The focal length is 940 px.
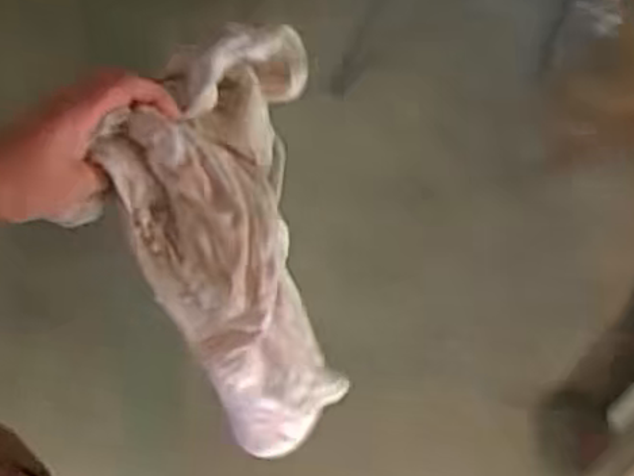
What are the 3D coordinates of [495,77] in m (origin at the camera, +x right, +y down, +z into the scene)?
(0.355, -0.320, 1.891)

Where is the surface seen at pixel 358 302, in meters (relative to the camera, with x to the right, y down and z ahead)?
(0.076, 0.118, 1.723)

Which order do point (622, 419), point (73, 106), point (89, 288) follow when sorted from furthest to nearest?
1. point (89, 288)
2. point (622, 419)
3. point (73, 106)

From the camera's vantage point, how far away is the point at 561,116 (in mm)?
1847

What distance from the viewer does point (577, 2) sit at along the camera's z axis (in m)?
1.875

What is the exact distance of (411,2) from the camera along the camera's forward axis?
1.940m

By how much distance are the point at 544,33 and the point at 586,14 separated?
9.0cm

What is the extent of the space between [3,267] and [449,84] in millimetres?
938

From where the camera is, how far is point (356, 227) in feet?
5.906

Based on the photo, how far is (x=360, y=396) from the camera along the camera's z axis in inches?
64.22

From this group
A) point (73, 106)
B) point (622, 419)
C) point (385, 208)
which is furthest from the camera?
point (385, 208)

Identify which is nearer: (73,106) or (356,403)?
(73,106)

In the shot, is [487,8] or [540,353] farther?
[487,8]

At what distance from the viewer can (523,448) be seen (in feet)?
5.125

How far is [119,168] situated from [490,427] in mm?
1165

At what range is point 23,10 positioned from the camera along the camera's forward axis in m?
2.155

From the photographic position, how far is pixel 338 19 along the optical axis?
6.606ft

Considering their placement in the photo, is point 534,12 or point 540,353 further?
point 534,12

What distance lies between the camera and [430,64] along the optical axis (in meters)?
1.922

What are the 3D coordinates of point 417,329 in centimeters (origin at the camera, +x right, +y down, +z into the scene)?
(18.0, 16.5, 170.3)

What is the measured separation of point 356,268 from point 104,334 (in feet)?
1.569

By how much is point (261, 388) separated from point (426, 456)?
3.367 feet

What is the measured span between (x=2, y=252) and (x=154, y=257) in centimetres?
112.5
